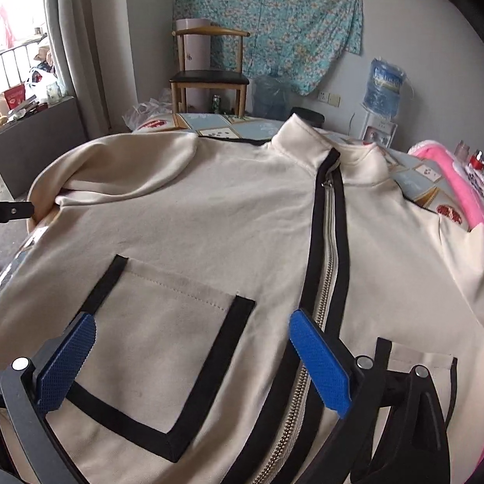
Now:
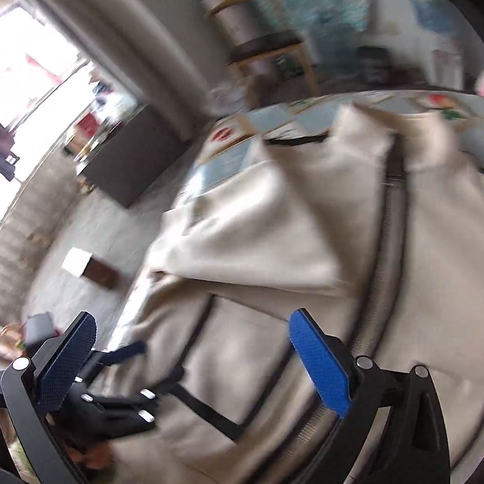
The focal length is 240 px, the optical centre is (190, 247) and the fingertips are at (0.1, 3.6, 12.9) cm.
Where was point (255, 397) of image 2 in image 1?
[189, 391]
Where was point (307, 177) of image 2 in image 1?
[240, 166]
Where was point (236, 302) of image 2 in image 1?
[152, 264]
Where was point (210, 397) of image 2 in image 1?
[118, 394]
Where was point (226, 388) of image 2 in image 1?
[141, 381]
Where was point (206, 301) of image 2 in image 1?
[111, 265]
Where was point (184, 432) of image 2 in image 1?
[80, 451]
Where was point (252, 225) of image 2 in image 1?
[177, 193]
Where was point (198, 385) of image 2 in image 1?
[97, 377]
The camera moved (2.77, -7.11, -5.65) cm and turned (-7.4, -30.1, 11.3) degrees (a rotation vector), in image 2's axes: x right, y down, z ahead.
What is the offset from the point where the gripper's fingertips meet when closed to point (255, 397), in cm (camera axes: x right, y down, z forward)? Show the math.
Same point in image 1: (189, 391)
Lens distortion: too large to triangulate
Depth by eye ≈ 19.6 cm
Right of the camera ≈ 6.4 cm
Down from the camera ≈ 14.7 cm
From the fingertips = (right, down, depth) - fingertips = (6.4, 14.7, 19.6) - (0.1, 3.6, 12.9) = (6.3, 11.1, 6.7) cm
Would closing now pinch that exact spot? no
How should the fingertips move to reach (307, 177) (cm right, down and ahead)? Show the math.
Same point in image 1: (240, 166)
Lens distortion: noticeable, but triangulation still works here
Without the rotation = (240, 166) rotated by (7.4, 30.1, -11.3) degrees = (384, 71)
Shift in y = 71 - 177 = -106 px
Pixels from centre = 71 - 247 = -176 px
Depth = (focal length · move down - pixels from centre · move ahead) / shift = (240 · (-7.11) - (-176) · (-5.65)) / (-106) = (-1706.4 - 994.4) / (-106) = -2700.8 / (-106) = 25.5 cm
Right of the camera ≈ 14.0 cm
Down from the camera ≈ -8.4 cm
From the fingertips = (right, down, depth) - fingertips = (14.0, -8.4, 25.5) - (0.1, 3.6, 12.9) = (13.9, -12.0, 12.6) cm
Would closing now pinch that exact spot? no
